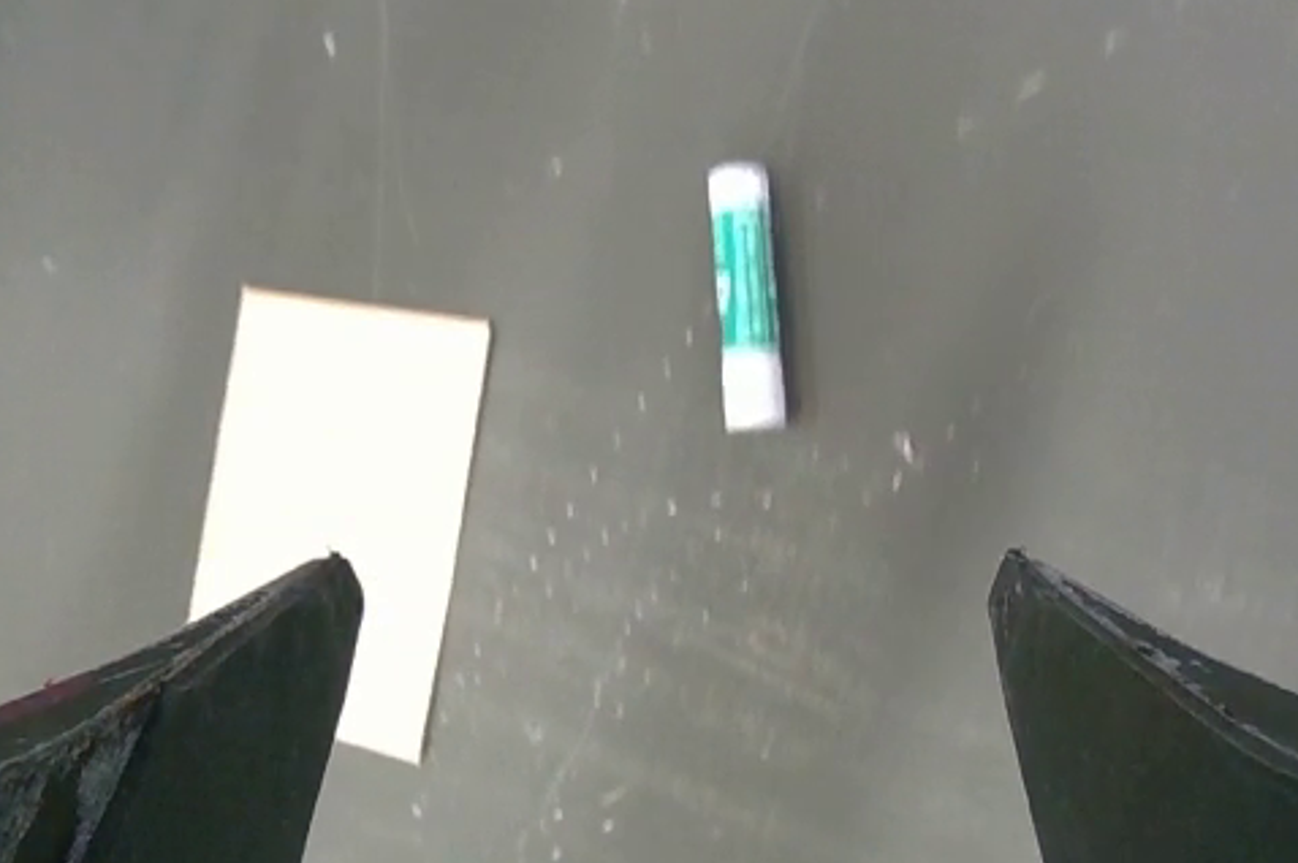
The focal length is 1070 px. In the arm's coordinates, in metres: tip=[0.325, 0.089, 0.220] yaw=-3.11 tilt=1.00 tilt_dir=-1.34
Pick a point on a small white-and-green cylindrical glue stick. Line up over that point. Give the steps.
Small white-and-green cylindrical glue stick: at (753, 394)
Going straight down, the gripper lands at: (866, 563)
Offset right in the picture ≈ -0.032 m
Offset up in the picture ≈ 0.053 m
Picture right, in the arm's axes = (cos(yaw), sin(yaw)) = (cos(-3.11), sin(-3.11)) = (-1.000, -0.032)
Picture up, in the arm's axes = (-sin(yaw), cos(yaw)) = (0.032, -1.000)
Move = offset right × picture right + offset up × picture up = -0.032 × (-1.000, -0.032) + 0.053 × (0.032, -1.000) = (0.034, -0.052) m
New position = tip + move = (0.325, 0.089) + (0.034, -0.052) = (0.359, 0.037) m
Length of the move = √(0.034² + (-0.052)²) = 0.062 m
Lined up before the move (within 0.02 m)? 0.062 ≥ 0.02, so no
